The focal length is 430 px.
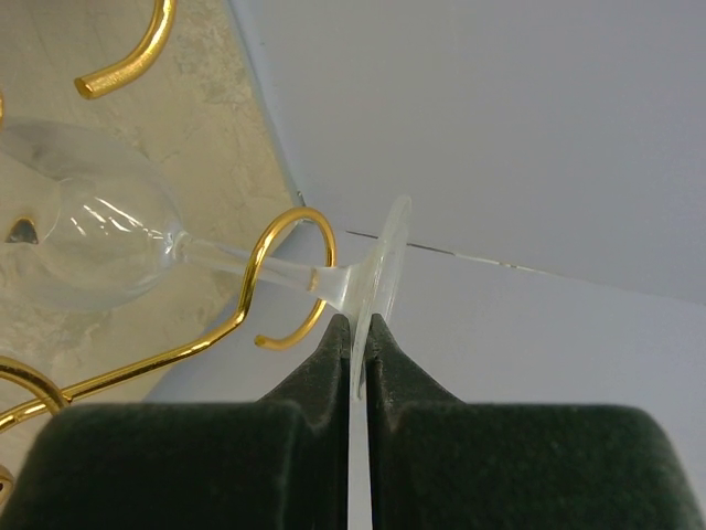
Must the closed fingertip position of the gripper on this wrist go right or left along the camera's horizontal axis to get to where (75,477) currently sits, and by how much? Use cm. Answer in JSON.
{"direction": "left", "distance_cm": 1.9}

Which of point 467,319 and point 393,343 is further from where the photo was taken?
point 467,319

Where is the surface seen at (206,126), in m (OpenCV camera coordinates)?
(-0.166, -0.156, 0.464)

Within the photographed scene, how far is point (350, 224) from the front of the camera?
2.154 ft

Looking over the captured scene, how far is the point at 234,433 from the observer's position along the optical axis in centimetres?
3.2

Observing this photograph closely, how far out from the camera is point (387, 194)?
0.578 meters

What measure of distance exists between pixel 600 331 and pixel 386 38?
1.255 ft

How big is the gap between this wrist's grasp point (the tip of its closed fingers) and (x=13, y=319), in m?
0.341

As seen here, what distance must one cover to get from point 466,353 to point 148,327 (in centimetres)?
34.7

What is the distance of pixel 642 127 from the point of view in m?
0.375

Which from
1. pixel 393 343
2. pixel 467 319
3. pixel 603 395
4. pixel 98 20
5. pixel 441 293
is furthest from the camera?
pixel 441 293

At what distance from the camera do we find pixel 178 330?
1.622ft

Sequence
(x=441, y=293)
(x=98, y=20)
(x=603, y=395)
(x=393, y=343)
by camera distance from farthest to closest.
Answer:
(x=441, y=293) → (x=603, y=395) → (x=98, y=20) → (x=393, y=343)

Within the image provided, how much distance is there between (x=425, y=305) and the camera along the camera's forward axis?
544 millimetres

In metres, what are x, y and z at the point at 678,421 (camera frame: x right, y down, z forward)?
(0.292, 0.138, 0.392)

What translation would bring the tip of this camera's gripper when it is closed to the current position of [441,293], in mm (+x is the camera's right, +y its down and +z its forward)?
(105, 13, 403)

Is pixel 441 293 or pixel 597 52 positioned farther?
pixel 441 293

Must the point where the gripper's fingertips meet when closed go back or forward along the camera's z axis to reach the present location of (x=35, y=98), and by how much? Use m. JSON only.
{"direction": "forward", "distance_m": 0.174}

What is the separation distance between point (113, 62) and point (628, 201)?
0.495m

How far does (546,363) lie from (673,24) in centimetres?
31.6

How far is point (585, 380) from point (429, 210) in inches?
10.48

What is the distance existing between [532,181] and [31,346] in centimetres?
50.0

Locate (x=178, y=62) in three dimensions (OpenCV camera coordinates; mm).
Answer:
(-178, -203, 418)

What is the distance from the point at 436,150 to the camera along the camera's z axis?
1.617ft

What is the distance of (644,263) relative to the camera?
1.526 feet

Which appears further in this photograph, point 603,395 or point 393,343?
point 603,395

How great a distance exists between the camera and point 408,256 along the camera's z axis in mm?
611
